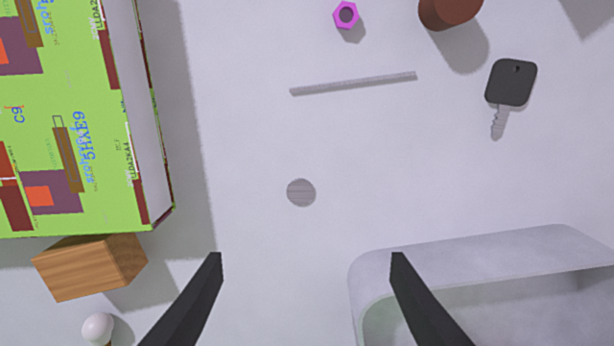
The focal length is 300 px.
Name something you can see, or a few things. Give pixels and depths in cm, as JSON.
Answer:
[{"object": "tray", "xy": [499, 304], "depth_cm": 22.5}, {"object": "nut", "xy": [353, 12], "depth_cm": 16.4}, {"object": "cylinder", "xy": [447, 12], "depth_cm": 15.0}, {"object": "coin", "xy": [300, 191], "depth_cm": 19.8}, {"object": "block", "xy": [90, 264], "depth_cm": 18.2}, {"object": "key", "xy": [508, 87], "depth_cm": 18.0}]

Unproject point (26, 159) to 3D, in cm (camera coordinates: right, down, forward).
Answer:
(-14.8, -0.7, 15.7)

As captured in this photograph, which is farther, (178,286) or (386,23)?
(178,286)

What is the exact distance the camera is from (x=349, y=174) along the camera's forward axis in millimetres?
197

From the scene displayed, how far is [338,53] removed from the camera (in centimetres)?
17.6

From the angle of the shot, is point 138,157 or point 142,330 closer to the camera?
point 138,157

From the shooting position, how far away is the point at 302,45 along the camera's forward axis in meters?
0.17

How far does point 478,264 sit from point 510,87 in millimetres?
108

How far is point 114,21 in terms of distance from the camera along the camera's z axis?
0.15 metres

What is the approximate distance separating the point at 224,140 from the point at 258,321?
0.465ft

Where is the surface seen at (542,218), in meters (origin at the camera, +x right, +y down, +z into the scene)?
(0.164, 0.032, 0.209)

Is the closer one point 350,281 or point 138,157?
point 138,157

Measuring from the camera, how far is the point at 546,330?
0.764 ft

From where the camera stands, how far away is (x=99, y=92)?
14.8cm

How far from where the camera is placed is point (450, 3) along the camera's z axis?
149mm

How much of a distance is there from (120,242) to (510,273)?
23.6 centimetres

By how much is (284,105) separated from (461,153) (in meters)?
0.12

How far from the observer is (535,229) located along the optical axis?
20.7cm
